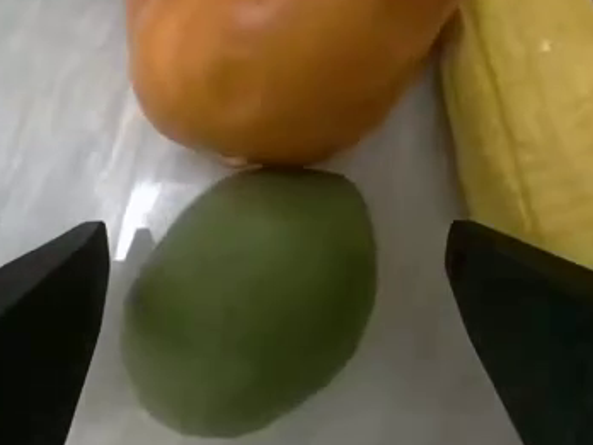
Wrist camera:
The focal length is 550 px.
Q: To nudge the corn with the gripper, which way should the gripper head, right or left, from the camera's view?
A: right
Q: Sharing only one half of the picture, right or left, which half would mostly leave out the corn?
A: left
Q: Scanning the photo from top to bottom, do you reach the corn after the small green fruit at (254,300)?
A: no
